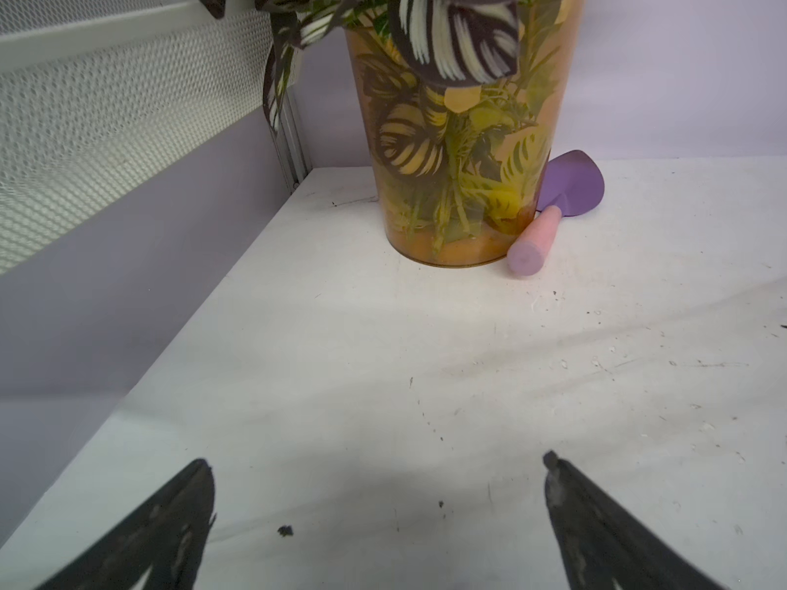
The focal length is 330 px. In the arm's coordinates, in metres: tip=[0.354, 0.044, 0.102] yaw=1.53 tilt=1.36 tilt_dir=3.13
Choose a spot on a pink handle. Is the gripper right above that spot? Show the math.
Pink handle: at (527, 254)
Going straight down, the gripper lands at: (410, 570)
Error right in the picture: about 0.100 m
Error up in the picture: about 0.167 m
Picture right, in the arm's axes = (cos(yaw), sin(yaw)) = (cos(1.53), sin(1.53)) = (0.041, 0.999)
Picture up, in the arm's axes = (-sin(yaw), cos(yaw)) = (-0.999, 0.041)
Move = error right * picture right + error up * picture up = 0.100 * (0.041, 0.999) + 0.167 * (-0.999, 0.041) = (-0.163, 0.107) m
Goal = tip + move = (0.354, 0.044) + (-0.163, 0.107) = (0.191, 0.151) m
Length of the move = sqrt((-0.163)^2 + 0.107^2) = 0.195 m
Lined up (within 0.02 m)? 0.195 >= 0.02, so no
